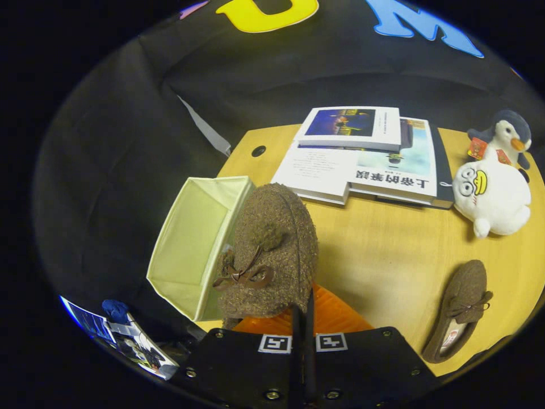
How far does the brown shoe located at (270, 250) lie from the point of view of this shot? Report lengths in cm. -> 12.7 centimetres
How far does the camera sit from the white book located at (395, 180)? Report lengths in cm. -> 26.6 centimetres
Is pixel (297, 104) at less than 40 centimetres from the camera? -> no
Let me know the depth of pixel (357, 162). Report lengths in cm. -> 32.3 centimetres
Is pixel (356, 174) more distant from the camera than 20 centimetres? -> yes
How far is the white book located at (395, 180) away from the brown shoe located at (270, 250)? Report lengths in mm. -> 265 millimetres
